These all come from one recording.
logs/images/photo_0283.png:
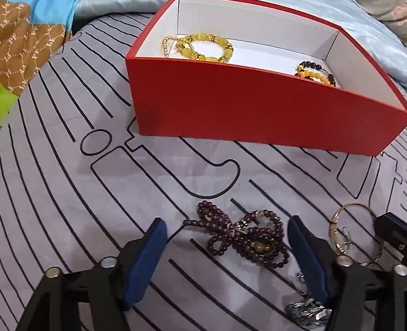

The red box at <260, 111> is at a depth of 0.129 meters.
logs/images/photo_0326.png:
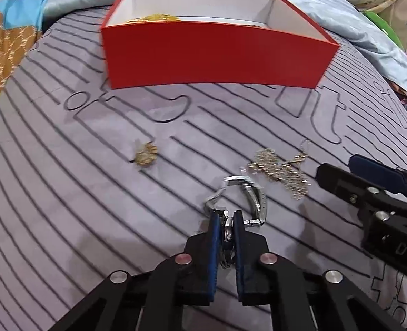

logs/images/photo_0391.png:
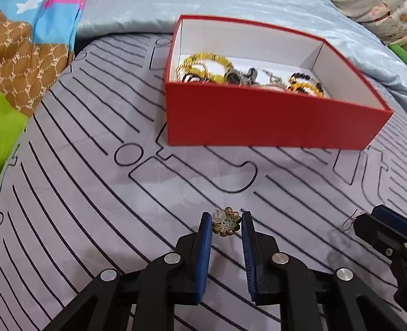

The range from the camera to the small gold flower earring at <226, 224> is 0.128 meters.
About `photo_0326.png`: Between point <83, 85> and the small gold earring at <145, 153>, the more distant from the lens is point <83, 85>.
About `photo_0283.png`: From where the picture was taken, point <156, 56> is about 0.166 meters away.
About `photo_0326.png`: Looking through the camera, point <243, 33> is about 0.147 meters away.
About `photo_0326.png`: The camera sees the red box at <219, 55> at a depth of 0.168 meters.
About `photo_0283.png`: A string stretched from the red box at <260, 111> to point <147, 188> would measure 0.088 meters.
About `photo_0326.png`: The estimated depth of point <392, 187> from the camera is 0.116 meters.
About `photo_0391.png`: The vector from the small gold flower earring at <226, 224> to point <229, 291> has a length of 0.048 meters.
